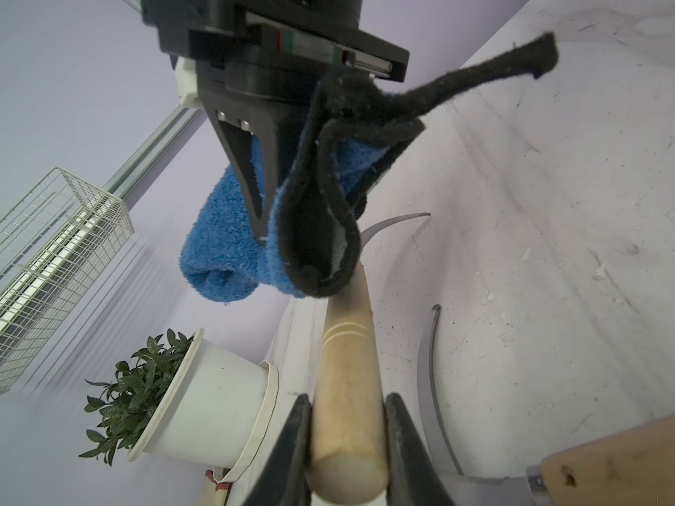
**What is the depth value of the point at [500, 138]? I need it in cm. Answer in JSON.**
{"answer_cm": 28.1}

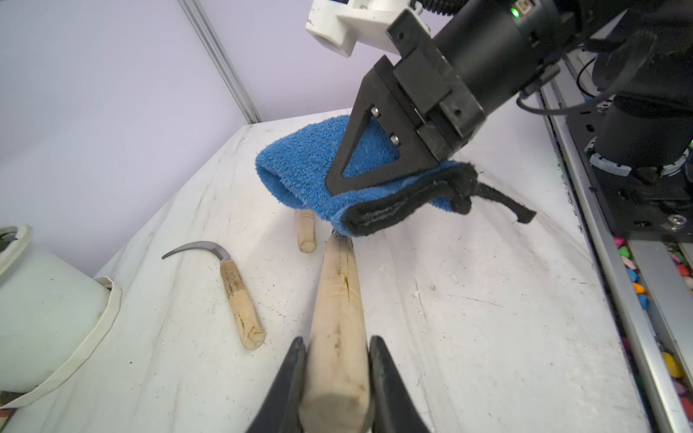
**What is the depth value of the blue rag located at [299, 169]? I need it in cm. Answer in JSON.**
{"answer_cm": 19.1}

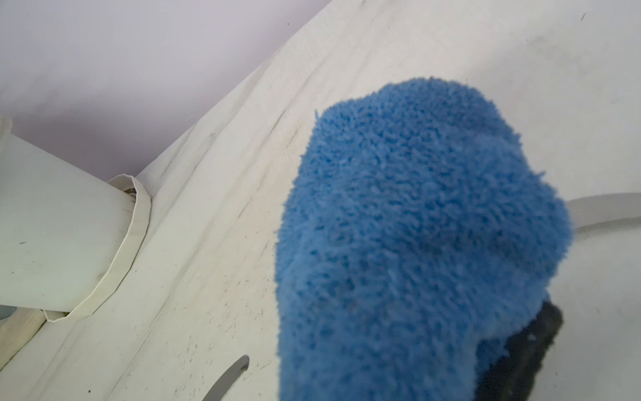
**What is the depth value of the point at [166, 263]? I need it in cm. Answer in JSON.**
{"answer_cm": 35.7}

